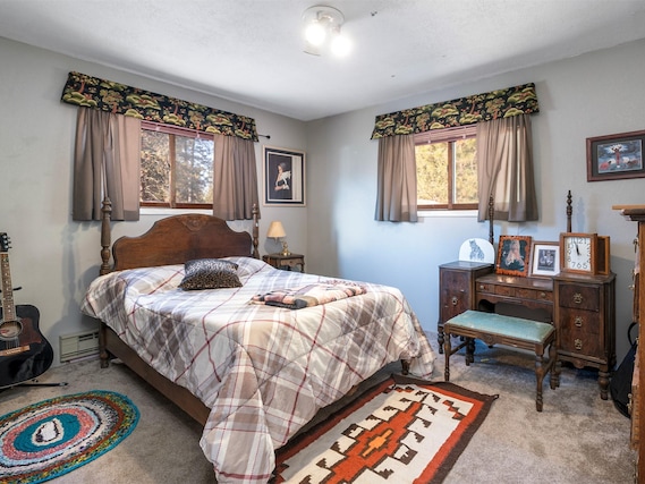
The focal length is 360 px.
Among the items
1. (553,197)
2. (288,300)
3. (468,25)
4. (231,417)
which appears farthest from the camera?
(553,197)

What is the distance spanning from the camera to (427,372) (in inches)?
105

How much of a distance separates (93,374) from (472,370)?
303 centimetres

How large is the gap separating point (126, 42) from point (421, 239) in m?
3.23

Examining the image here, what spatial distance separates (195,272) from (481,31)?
9.31ft

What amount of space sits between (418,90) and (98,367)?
3.99m

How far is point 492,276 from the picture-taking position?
10.6ft

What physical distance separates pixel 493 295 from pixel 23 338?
140 inches

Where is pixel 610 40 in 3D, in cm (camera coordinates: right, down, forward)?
(218, -153, 275)

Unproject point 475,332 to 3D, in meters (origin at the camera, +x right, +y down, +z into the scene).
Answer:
(1.08, 0.64, 2.53)

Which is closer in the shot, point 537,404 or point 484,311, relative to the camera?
point 537,404

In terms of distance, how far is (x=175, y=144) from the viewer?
144 inches

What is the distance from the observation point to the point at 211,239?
12.1ft

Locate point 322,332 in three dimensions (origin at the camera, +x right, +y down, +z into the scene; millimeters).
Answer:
(-1, 509, 2006)

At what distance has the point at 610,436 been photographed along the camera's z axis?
1.98 m

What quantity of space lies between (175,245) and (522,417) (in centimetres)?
308

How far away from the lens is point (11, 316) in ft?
8.05

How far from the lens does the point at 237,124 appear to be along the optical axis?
4.07 metres

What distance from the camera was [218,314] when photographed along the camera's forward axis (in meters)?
1.96

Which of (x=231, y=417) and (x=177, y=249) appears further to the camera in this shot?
(x=177, y=249)

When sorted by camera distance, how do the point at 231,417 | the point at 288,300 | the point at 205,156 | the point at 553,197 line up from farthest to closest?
the point at 205,156
the point at 553,197
the point at 288,300
the point at 231,417

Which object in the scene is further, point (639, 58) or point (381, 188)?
point (381, 188)

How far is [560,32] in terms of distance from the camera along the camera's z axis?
2.62 metres
